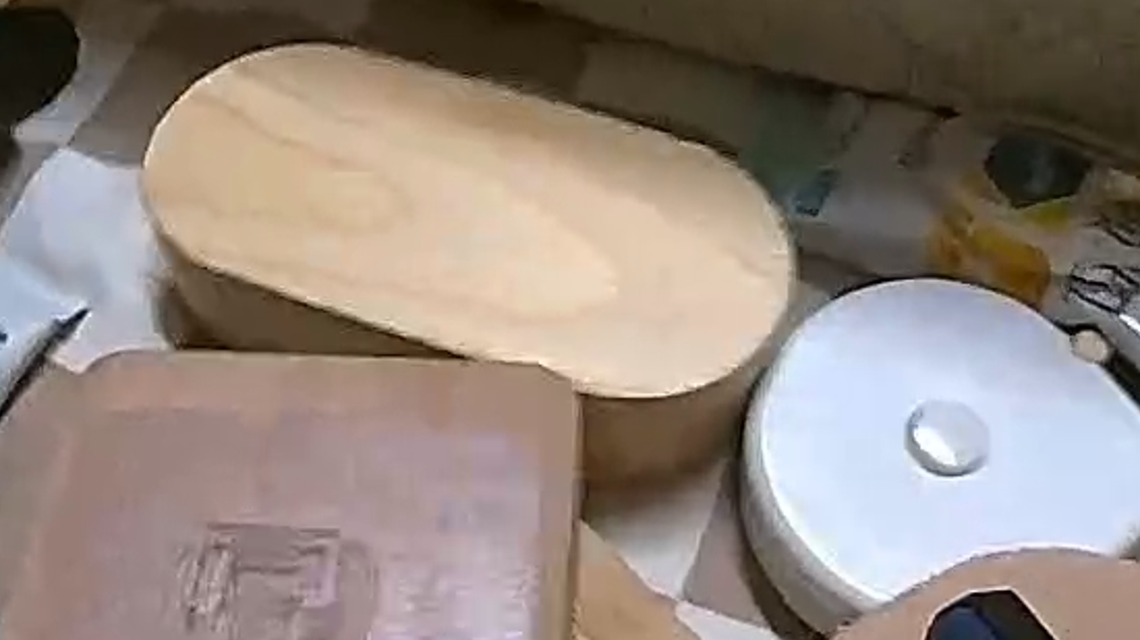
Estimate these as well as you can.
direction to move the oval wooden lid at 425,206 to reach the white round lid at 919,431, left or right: right
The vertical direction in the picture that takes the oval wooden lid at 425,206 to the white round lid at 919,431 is down.
